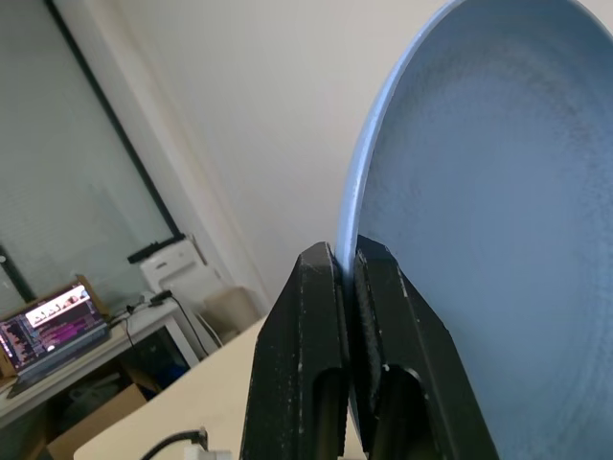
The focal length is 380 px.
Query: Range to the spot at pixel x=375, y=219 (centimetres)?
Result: I'd say 11.0 centimetres.
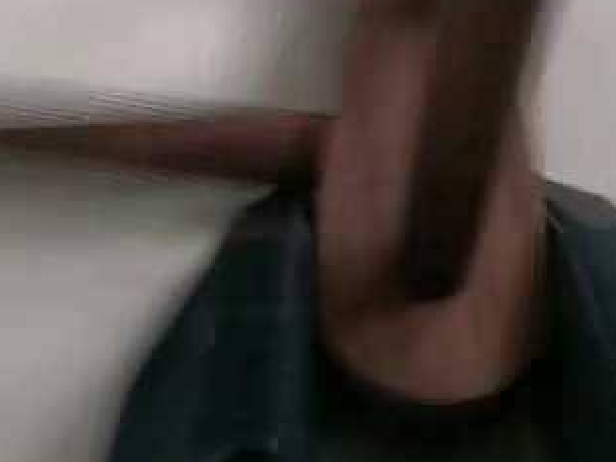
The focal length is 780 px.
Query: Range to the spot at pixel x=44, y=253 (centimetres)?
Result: I'd say 9.6 centimetres.
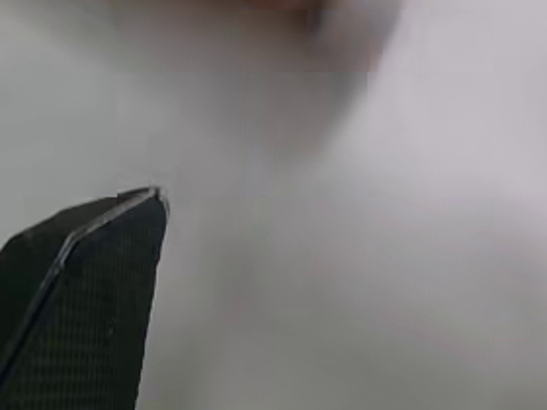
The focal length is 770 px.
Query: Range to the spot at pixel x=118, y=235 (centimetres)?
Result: I'd say 8.8 centimetres.
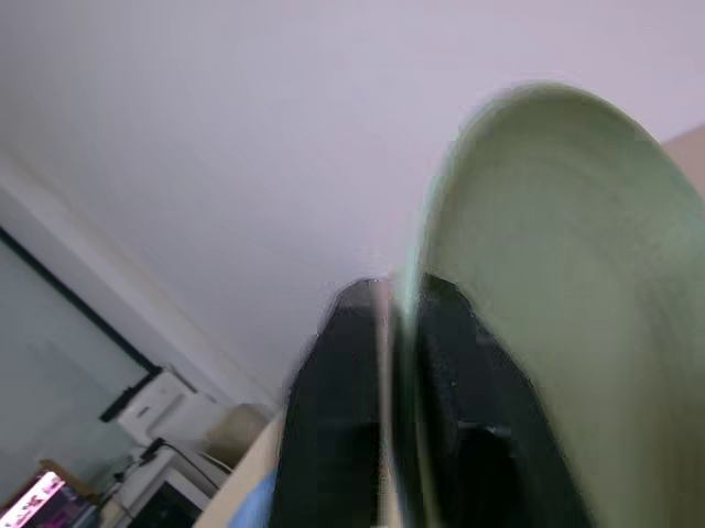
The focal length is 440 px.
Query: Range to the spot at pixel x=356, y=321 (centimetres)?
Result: I'd say 7.4 centimetres.
